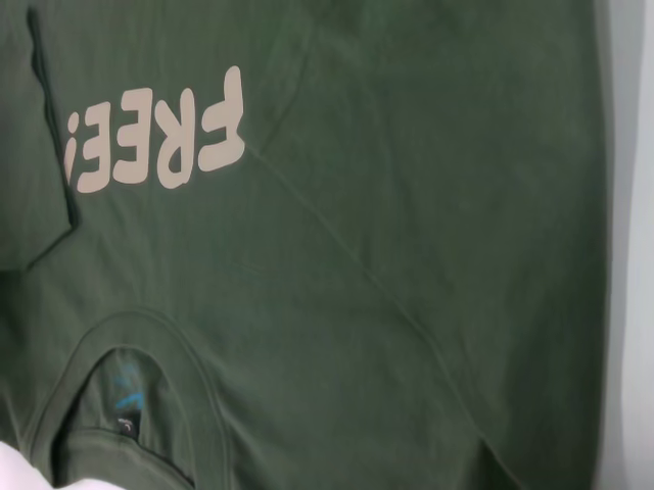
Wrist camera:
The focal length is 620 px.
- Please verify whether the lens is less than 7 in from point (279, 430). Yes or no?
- no
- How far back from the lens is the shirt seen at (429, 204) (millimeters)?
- 221 mm
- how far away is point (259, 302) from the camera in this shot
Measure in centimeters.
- 28.0 cm
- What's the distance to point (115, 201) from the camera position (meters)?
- 0.366 m
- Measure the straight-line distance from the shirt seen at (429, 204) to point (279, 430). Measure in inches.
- 4.6 in
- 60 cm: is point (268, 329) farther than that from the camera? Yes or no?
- no
